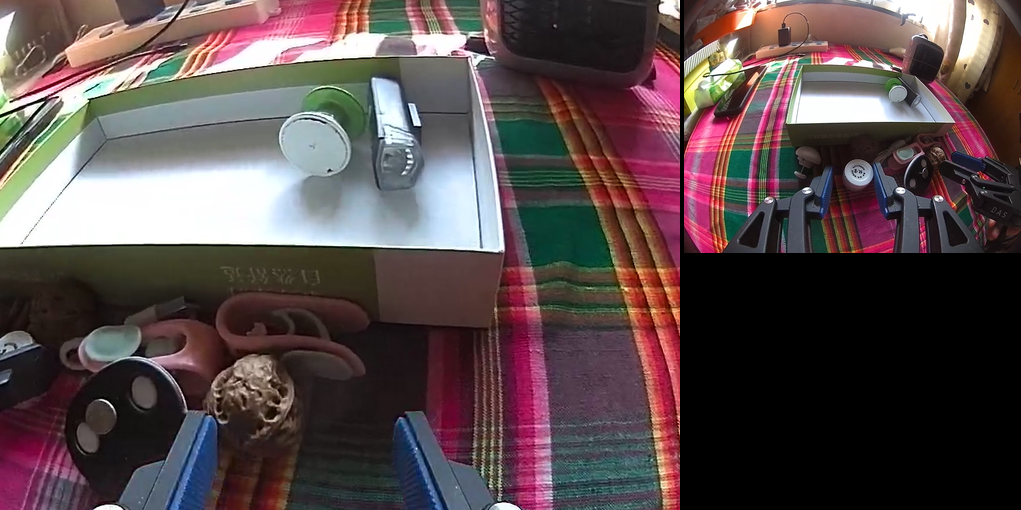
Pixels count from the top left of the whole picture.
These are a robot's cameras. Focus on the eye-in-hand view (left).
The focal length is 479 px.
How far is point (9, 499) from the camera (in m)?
0.141
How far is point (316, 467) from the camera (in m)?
0.133
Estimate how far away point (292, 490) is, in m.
0.131
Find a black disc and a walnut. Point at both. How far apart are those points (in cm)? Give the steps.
Black disc: at (127, 416), depth ≈ 13.4 cm
Walnut: at (256, 400), depth ≈ 12.3 cm
Difference across the image ≈ 4.1 cm
Depth difference = 13.4 − 12.3 = 1.1 cm
Total distance = √(difference across the image² + depth difference²) = √(4.1² + 1.1²) = 4.2 cm
